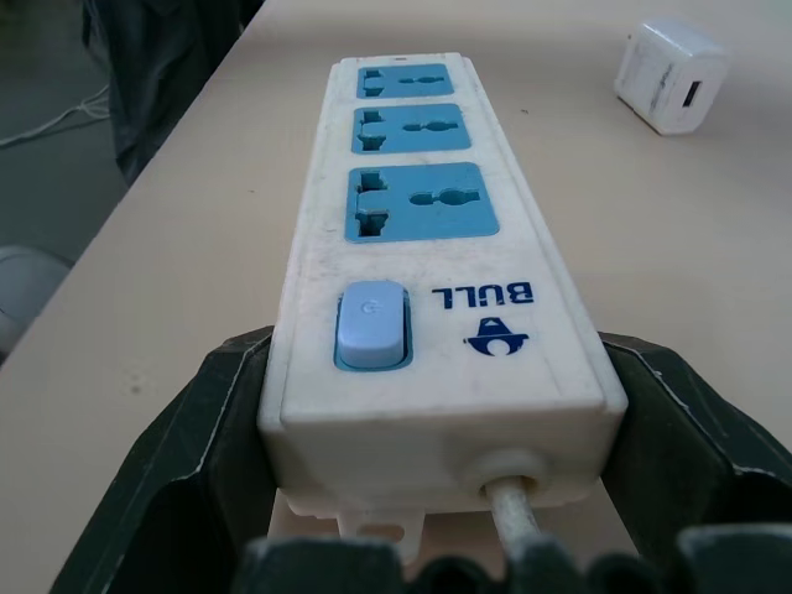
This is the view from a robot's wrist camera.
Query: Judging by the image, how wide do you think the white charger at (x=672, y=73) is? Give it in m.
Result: 0.050m
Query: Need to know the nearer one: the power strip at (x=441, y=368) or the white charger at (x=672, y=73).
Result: the power strip
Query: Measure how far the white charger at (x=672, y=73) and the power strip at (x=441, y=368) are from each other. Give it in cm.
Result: 22.8cm
